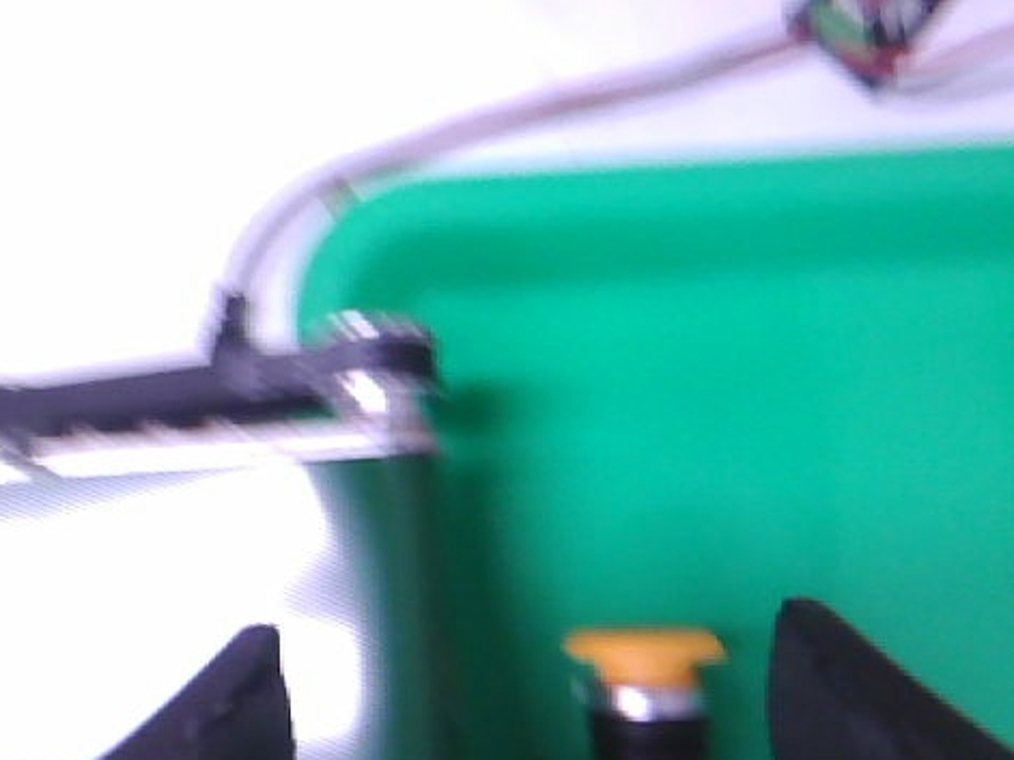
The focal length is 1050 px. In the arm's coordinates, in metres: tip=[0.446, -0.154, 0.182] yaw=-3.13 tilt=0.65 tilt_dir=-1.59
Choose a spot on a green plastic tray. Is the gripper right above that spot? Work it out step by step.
Green plastic tray: at (900, 390)
Going straight down, the gripper lands at: (521, 710)
Offset right in the image ≈ 0.105 m
Offset up in the image ≈ 0.080 m
Image right, in the arm's axes = (cos(yaw), sin(yaw)) = (cos(-3.13), sin(-3.13)) = (-1.000, -0.012)
Image up, in the arm's axes = (-sin(yaw), cos(yaw)) = (0.012, -1.000)
Move = offset right * image right + offset up * image up = 0.105 * (-1.000, -0.012) + 0.080 * (0.012, -1.000) = (-0.104, -0.081) m
New position = tip + move = (0.446, -0.154) + (-0.104, -0.081) = (0.342, -0.235) m
Distance to move = sqrt((-0.104)^2 + (-0.081)^2) = 0.132 m
Lined up (within 0.02 m)? 0.132 >= 0.02, so no
